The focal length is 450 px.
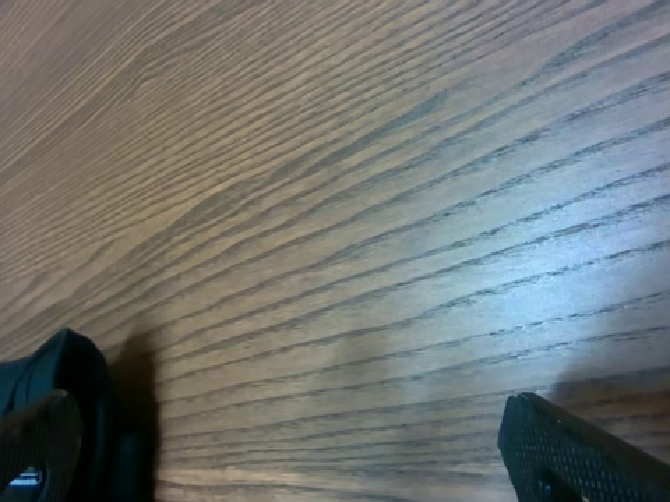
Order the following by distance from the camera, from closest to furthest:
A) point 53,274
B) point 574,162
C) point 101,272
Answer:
point 574,162, point 101,272, point 53,274

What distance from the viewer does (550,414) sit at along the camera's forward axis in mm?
83

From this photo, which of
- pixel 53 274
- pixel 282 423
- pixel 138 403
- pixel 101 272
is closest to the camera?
pixel 282 423

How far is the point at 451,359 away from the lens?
148 mm

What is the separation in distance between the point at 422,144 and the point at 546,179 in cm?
4.1

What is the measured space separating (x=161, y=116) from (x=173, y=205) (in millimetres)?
52

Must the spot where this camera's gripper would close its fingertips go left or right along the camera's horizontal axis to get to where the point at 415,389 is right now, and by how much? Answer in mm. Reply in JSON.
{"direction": "right", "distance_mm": 36}

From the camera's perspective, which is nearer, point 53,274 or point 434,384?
point 434,384

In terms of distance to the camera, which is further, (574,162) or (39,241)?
(39,241)

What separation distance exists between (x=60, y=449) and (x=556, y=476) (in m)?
0.091

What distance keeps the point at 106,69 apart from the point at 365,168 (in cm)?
19.6

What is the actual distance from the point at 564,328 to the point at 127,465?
0.624 feet

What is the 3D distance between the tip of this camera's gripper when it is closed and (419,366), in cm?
6.9

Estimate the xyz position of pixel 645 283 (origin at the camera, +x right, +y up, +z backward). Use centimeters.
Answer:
(8.1, -0.9, -12.6)

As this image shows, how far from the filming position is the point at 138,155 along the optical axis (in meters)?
0.238

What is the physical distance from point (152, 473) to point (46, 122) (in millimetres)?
243

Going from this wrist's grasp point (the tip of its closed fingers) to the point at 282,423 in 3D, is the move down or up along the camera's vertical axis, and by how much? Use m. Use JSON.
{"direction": "down", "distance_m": 0.033}

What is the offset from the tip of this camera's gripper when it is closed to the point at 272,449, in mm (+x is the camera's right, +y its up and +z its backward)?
(-15, -44, -83)

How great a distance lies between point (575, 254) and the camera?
134 millimetres

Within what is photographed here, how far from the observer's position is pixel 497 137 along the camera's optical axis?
14.8 cm

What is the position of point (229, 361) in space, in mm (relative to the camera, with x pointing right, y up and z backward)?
(-46, -48, -192)

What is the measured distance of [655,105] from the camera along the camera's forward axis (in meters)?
0.129

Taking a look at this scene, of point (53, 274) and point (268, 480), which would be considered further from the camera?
point (53, 274)

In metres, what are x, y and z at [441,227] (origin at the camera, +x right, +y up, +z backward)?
(0.035, 0.008, -0.153)

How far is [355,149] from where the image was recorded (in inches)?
6.80

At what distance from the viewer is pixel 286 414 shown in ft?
0.575

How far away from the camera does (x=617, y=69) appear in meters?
0.134
